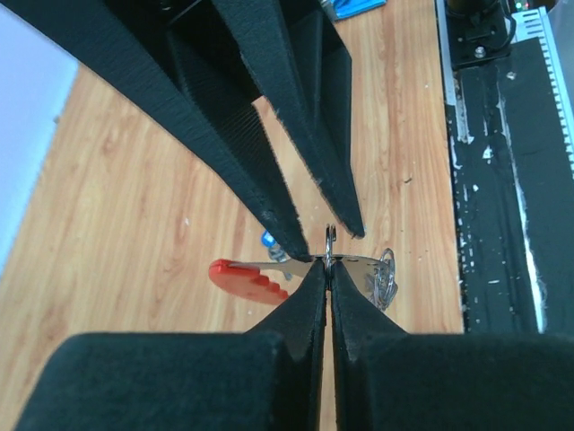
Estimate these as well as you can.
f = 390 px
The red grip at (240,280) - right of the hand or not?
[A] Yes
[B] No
[B]

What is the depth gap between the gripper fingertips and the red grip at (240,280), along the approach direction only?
0.6cm

